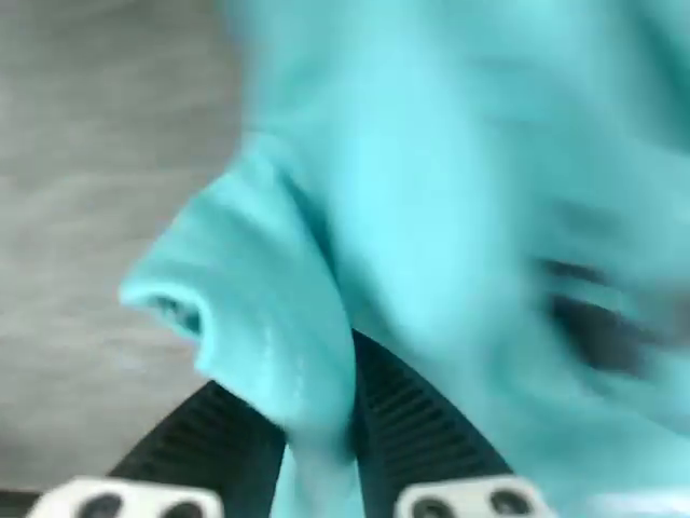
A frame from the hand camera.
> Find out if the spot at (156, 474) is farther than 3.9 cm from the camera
yes
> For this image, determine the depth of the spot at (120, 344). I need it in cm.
14.0 cm
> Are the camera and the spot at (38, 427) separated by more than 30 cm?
no
